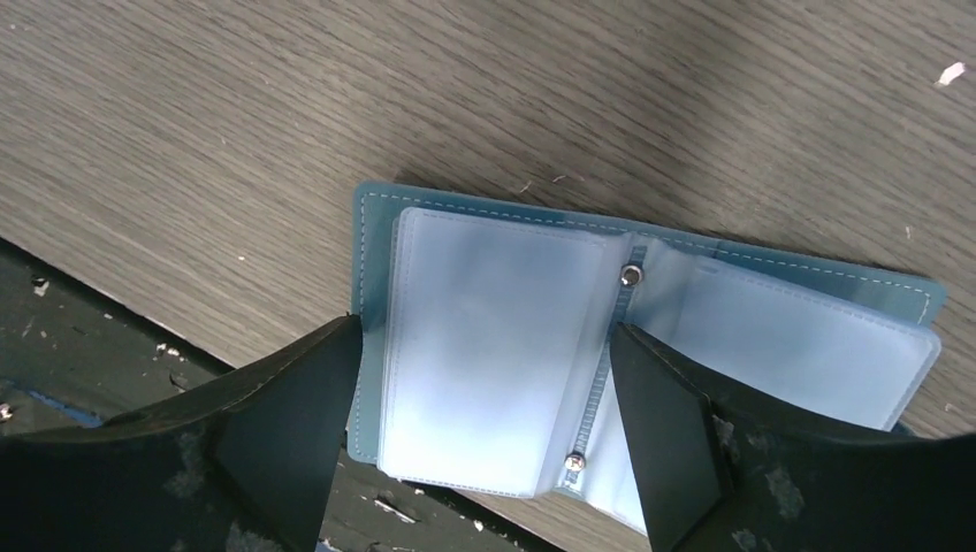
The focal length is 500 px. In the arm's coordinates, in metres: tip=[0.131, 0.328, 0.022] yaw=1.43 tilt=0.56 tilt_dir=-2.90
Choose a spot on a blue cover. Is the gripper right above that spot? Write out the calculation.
Blue cover: pixel (906, 296)
Spot straight below the gripper: (480, 334)
Error right in the image ≈ 0.113 m
Error up in the image ≈ 0.019 m
Image right, in the arm's axes = (cos(yaw), sin(yaw)) = (cos(1.43), sin(1.43)) = (0.140, 0.990)
Image up, in the arm's axes = (-sin(yaw), cos(yaw)) = (-0.990, 0.140)
Move = error right × image right + error up × image up = 0.113 × (0.140, 0.990) + 0.019 × (-0.990, 0.140) = (-0.003, 0.115) m
New position = tip + move = (0.131, 0.328) + (-0.003, 0.115) = (0.128, 0.443) m
Distance to move = √((-0.003)² + 0.115²) = 0.115 m
Lined up (within 0.02 m)? 0.115 ≥ 0.02, so no
